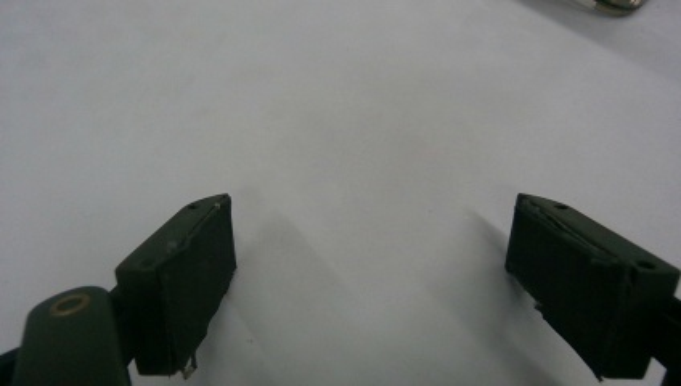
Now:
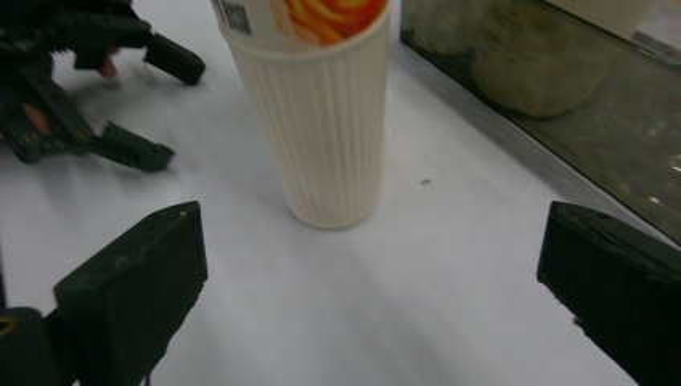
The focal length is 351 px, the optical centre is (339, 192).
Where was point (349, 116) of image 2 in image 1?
out of view
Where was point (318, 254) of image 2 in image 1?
[151, 42]
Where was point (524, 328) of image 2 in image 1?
[395, 81]
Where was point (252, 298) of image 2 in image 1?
[61, 93]
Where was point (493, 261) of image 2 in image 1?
[363, 25]
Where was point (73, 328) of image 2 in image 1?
on the gripper
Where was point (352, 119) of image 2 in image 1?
out of view
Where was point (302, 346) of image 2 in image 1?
[123, 131]
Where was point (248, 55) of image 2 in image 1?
out of view
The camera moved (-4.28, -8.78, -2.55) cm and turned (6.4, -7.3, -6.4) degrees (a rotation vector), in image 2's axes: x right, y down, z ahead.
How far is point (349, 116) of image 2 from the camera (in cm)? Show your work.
Same point in image 1: out of view, so can't triangulate
Depth: about 12.9 cm
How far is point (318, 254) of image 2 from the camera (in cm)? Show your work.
Same point in image 1: (151, 42)
Lens distortion: small
Without the rotation = (151, 42) rotated by (-6.4, 7.3, 6.4) degrees = (225, 77)
Shift in y = 77 - 254 = -177 px
Pixels from centre = 77 - 192 = -115 px
Depth = (focal length * move down - pixels from centre * move ahead) / shift = (351 * (-8.78) - (-115) * (-2.55)) / (-177) = (-3081.78 - 293.25) / (-177) = -3375.03 / (-177) = 19.1 cm
